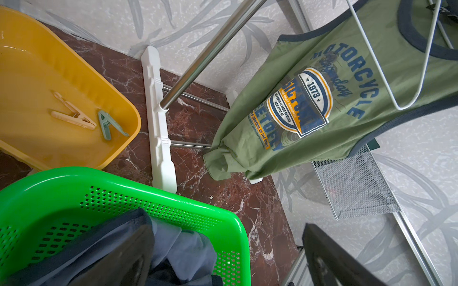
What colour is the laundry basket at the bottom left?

The laundry basket is bright green.

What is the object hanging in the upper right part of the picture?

It is a sleeveless shirt with a printed design on the front.

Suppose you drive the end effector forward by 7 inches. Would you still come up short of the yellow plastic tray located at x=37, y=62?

yes

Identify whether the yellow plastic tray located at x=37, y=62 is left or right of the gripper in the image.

left

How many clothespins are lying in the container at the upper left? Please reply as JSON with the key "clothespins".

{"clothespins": 2}

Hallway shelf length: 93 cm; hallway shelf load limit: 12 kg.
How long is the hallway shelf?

The hallway shelf is 93 cm long.

